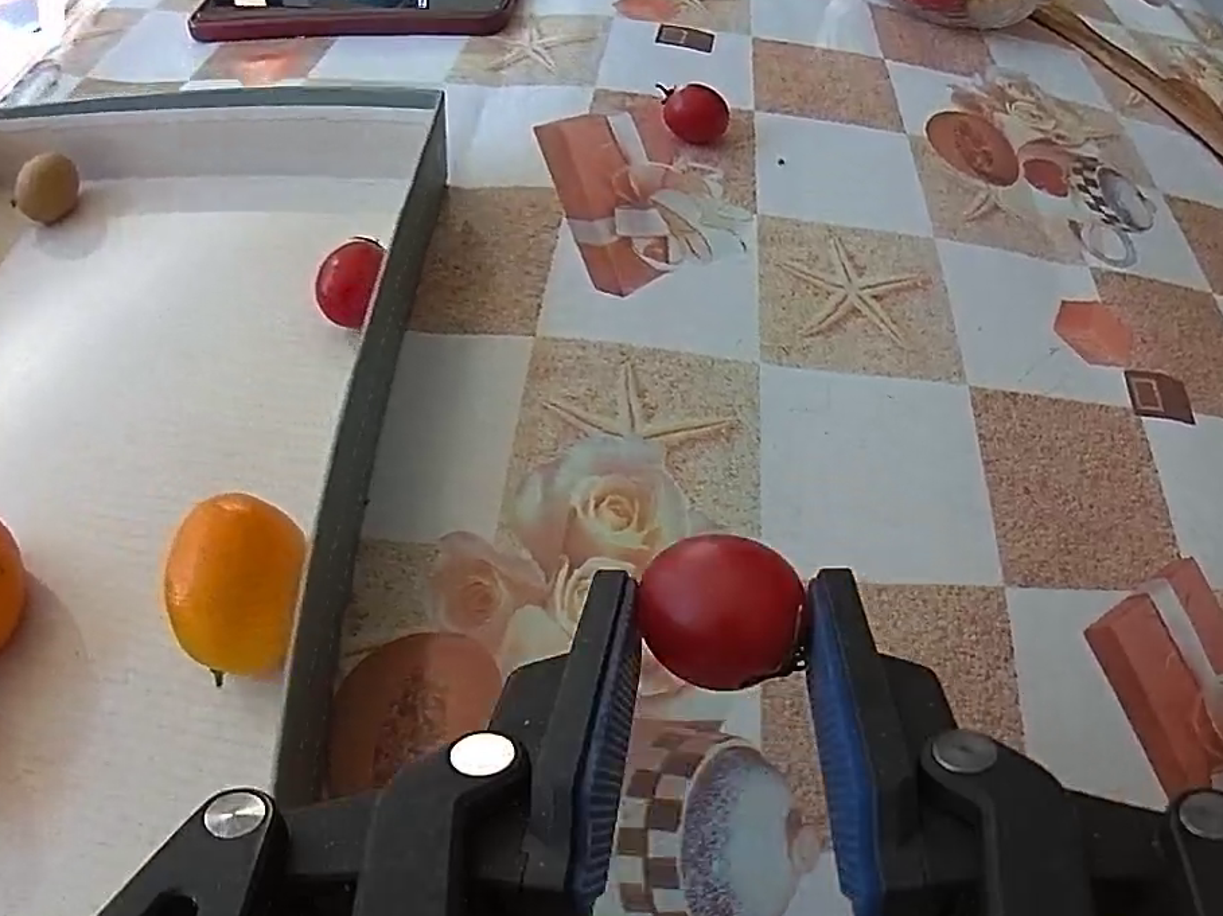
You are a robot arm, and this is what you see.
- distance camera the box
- The distance from the camera to the box is 8.0 inches.
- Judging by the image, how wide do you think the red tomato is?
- Edge to edge, the red tomato spans 0.9 inches.
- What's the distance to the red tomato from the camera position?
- Looking through the camera, the red tomato is about 4.2 inches away.
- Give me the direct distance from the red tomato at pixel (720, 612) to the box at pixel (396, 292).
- The box lies at a distance from the red tomato of about 5.5 inches.
